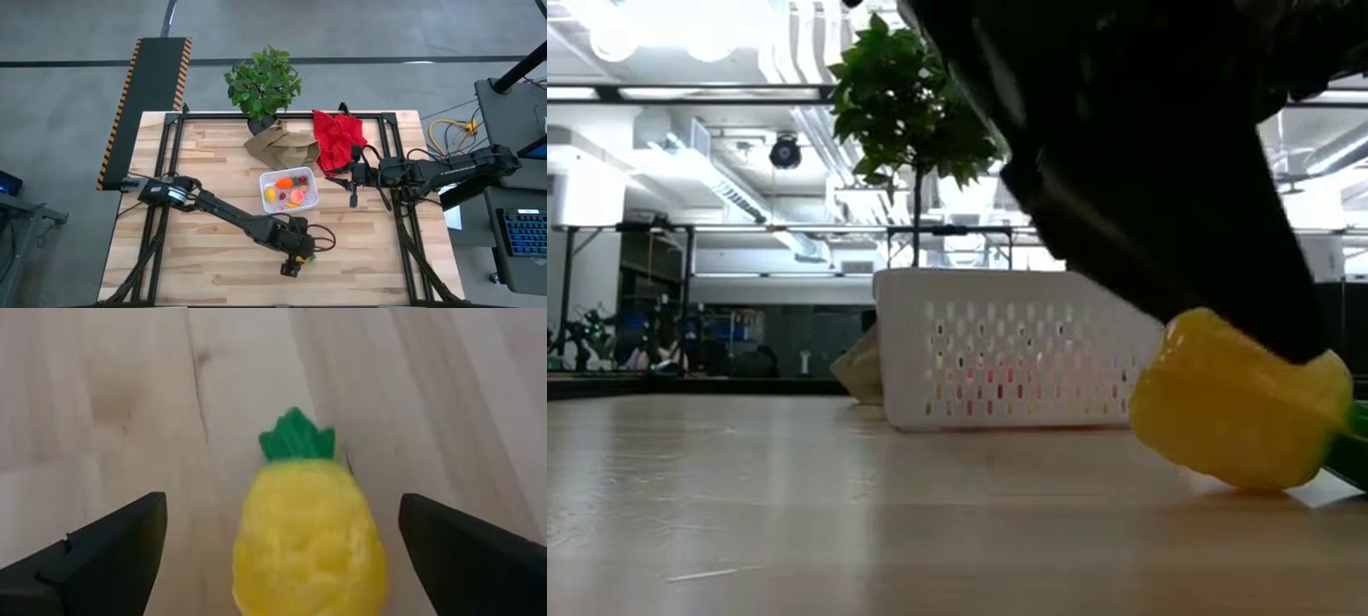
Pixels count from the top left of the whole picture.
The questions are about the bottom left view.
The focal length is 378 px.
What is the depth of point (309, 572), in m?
0.10
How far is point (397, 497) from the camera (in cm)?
15.3
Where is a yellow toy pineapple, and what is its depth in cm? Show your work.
Position in the image: (308, 535)
Opposite edges: (239, 528), (376, 528)
Apparent size = 376 - 239 = 137 px
Physical size: about 3.9 cm
Depth = focal length * physical size / apparent size = 378 * 3.9 / 137 = 10.8 cm
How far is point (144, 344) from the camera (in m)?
0.17
